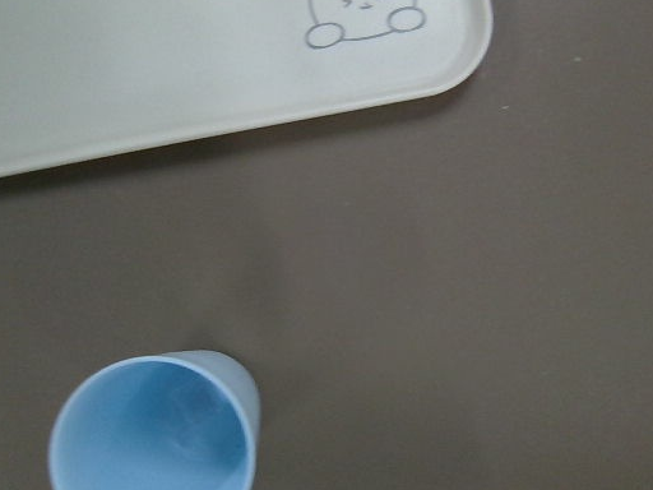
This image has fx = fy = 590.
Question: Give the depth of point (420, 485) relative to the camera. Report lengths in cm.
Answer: The camera is 29.5 centimetres from point (420, 485).

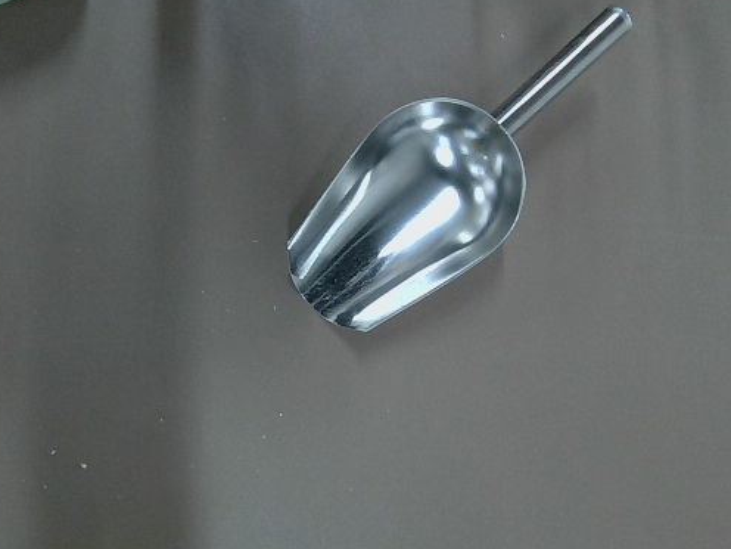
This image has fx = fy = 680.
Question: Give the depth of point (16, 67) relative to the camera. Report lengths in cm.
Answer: The camera is 40.1 centimetres from point (16, 67).

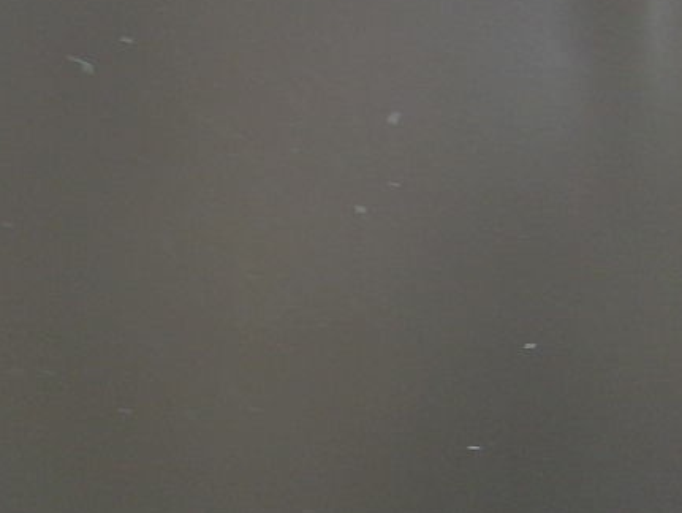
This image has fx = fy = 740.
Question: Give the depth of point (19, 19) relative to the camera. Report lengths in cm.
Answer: The camera is 35.9 centimetres from point (19, 19).

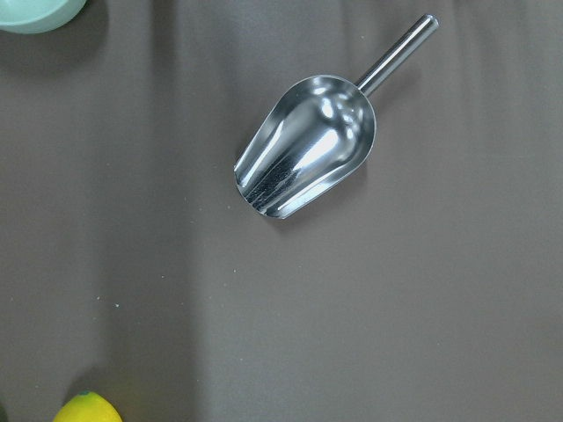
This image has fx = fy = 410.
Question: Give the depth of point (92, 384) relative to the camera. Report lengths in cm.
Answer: The camera is 38.7 centimetres from point (92, 384).

